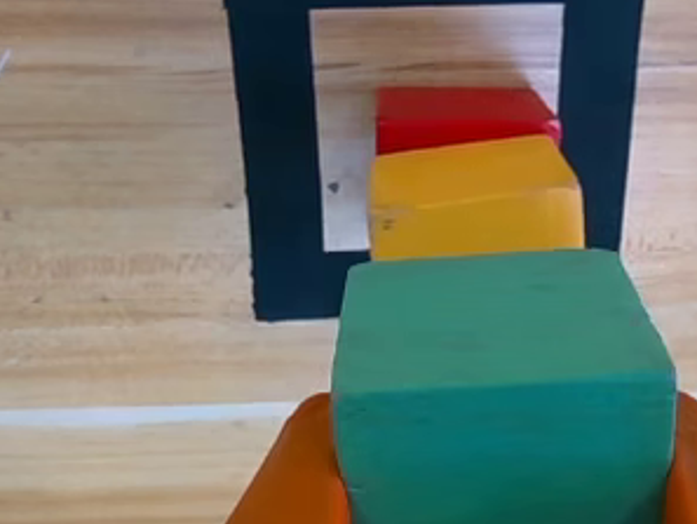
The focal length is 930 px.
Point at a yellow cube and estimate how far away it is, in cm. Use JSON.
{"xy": [484, 198], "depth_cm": 16.6}
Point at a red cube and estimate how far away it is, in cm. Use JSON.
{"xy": [444, 116], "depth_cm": 20.3}
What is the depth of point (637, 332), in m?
0.115
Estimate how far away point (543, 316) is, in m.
0.121
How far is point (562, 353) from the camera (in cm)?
11.2
